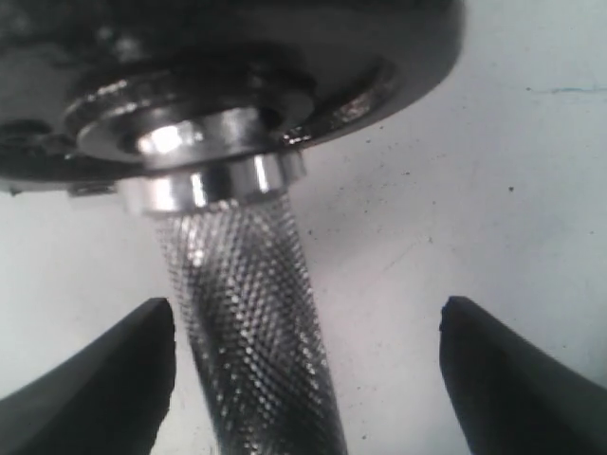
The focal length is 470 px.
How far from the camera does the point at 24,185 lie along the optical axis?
0.088 m

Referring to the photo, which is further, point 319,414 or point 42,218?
point 42,218

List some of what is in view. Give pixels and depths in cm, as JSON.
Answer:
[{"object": "knurled bar", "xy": [248, 332], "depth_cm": 7.7}, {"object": "chrome collar", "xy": [211, 183], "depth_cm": 7.0}]

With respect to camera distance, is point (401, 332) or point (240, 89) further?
point (401, 332)

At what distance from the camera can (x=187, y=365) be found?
136mm

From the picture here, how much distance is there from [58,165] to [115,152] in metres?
0.015

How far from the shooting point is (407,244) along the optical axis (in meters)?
0.146

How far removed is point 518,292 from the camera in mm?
154

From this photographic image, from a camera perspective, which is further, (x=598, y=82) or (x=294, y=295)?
(x=598, y=82)

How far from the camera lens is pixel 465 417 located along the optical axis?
0.315 feet

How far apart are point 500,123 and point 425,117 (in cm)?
2.5

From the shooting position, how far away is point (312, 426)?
0.082m

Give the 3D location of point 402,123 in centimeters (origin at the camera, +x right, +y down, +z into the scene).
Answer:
(3.1, -2.5, 14.3)

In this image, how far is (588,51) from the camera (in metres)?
0.155

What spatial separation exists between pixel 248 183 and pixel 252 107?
12mm

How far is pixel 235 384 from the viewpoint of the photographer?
79 mm

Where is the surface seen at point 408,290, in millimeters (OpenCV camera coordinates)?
(34, 26, 147)

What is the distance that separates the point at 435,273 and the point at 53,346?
11.4 cm
